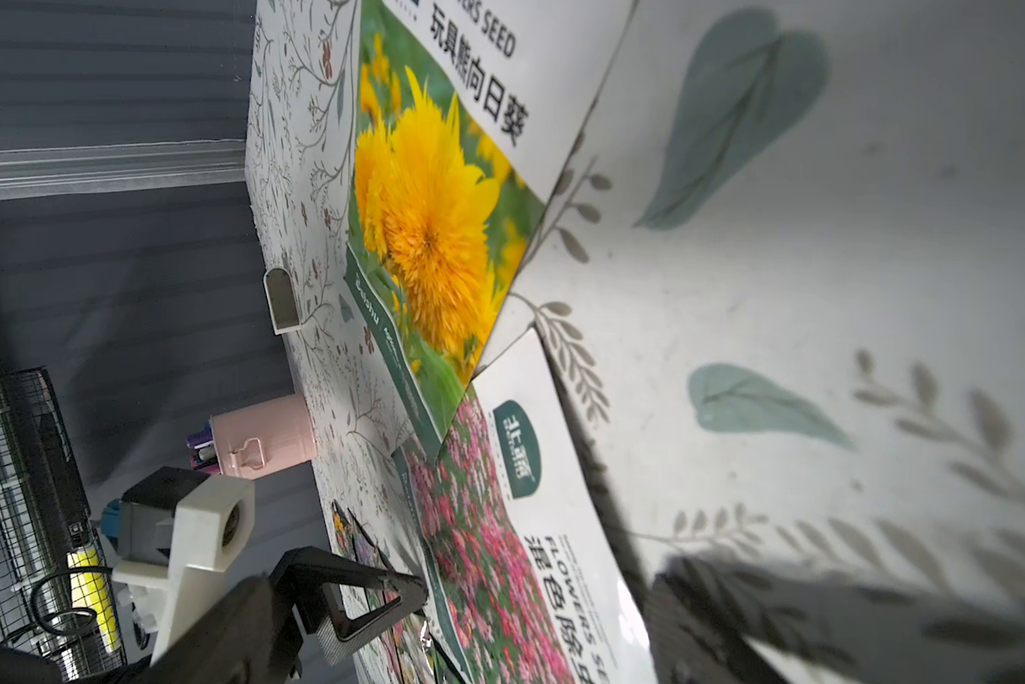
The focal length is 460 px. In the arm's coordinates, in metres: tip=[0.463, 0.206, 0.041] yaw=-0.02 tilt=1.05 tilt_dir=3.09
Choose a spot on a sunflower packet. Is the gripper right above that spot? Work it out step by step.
Sunflower packet: pixel (489, 27)
Where the gripper would land: (591, 536)
Error right in the picture ~ -0.046 m
Error up in the picture ~ 0.103 m
Picture right, in the arm's axes = (cos(yaw), sin(yaw)) = (cos(-0.02), sin(-0.02)) = (1.000, -0.020)
Picture up, in the arm's axes = (-sin(yaw), cos(yaw)) = (0.020, 1.000)
Move = error right * picture right + error up * picture up = -0.046 * (1.000, -0.020) + 0.103 * (0.020, 1.000) = (-0.044, 0.104) m
Target = tip + move = (0.463, 0.206) + (-0.044, 0.104) = (0.419, 0.310) m
Distance to move = sqrt((-0.044)**2 + 0.104**2) = 0.113 m
Lined up (within 0.02 m)? 0.113 >= 0.02, so no
